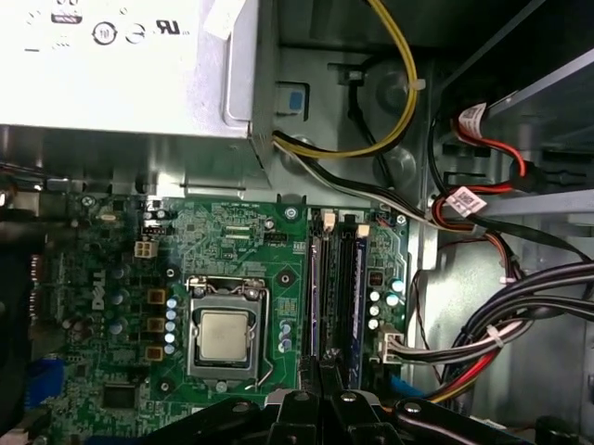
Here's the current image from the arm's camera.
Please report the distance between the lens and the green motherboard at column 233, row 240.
0.242 meters.
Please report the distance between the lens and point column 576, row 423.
0.269 meters.
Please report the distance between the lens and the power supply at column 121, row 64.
0.098 meters.
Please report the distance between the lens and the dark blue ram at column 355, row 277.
0.229 meters.
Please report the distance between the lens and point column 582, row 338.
0.269 meters.
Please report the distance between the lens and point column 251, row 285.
0.240 meters.
